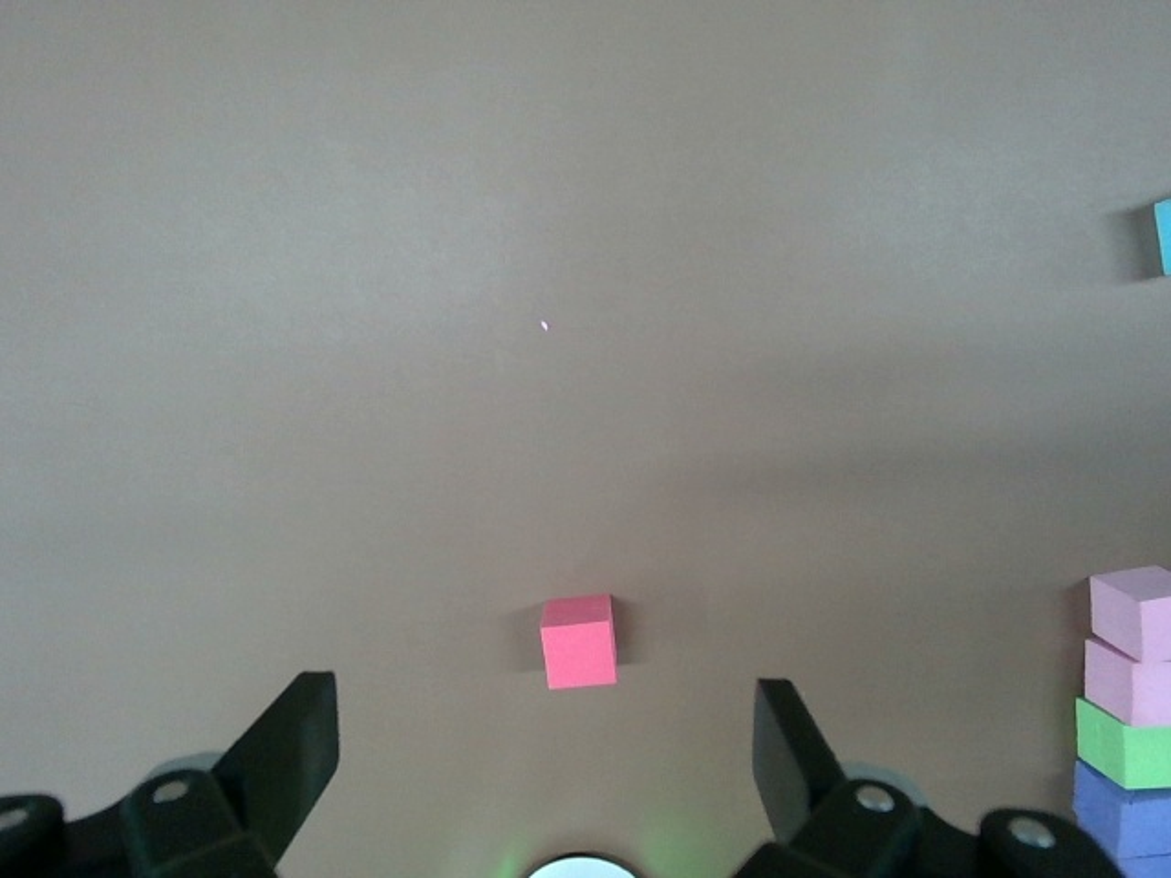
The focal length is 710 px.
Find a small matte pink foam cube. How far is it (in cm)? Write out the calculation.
Position in the image: (579, 644)
Opposite edges: (575, 596), (582, 685)
Span in the image = sqrt((582 - 575)**2 + (685 - 596)**2) = 89 px
True span ~ 7.9 cm
Depth = focal length * true span / span in the image = 710 * 7.9 / 89 = 63.0 cm
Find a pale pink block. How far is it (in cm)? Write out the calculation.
Position in the image: (1128, 599)
Opposite edges: (1130, 569), (1130, 655)
Span in the image = 655 - 569 = 86 px
True span ~ 7.9 cm
Depth = focal length * true span / span in the image = 710 * 7.9 / 86 = 65.2 cm
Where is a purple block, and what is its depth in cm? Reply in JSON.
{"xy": [1128, 822], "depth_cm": 64.7}
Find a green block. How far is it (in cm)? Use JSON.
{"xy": [1131, 754], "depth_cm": 63.1}
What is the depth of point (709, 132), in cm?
58.0
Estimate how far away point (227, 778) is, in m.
0.12
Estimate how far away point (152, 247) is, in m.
0.60
